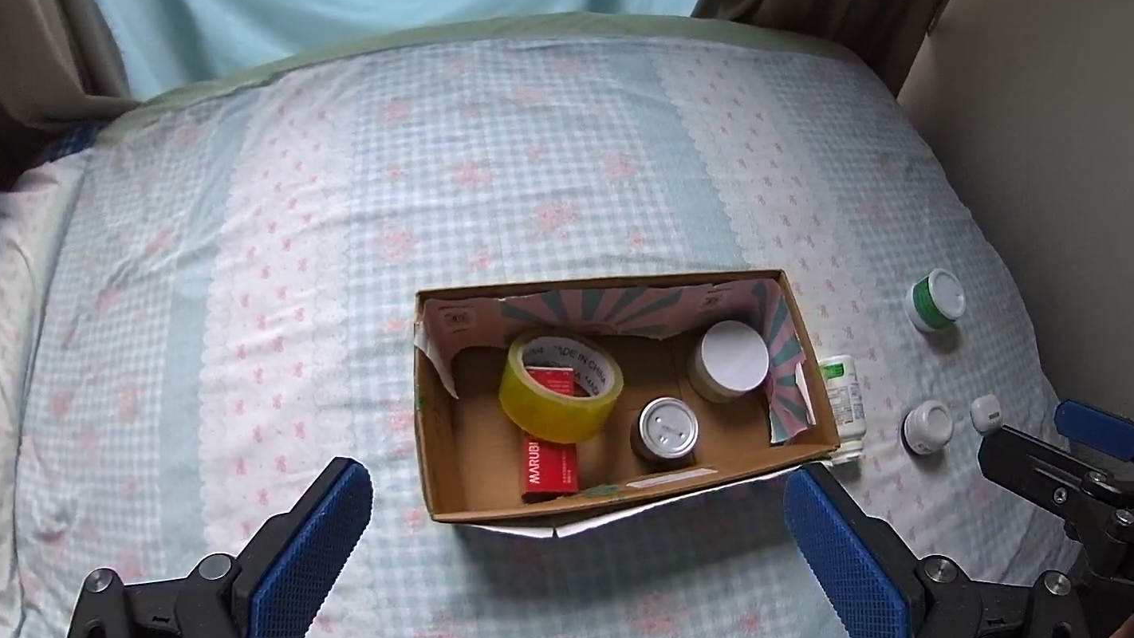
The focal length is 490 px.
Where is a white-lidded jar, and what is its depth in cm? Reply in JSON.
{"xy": [728, 364], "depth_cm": 42.8}
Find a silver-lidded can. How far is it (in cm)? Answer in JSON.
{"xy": [666, 432], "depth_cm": 40.1}
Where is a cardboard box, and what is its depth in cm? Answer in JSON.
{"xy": [466, 443], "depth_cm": 41.0}
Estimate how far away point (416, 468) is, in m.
0.401
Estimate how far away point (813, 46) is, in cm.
75.0
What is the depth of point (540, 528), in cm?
31.2
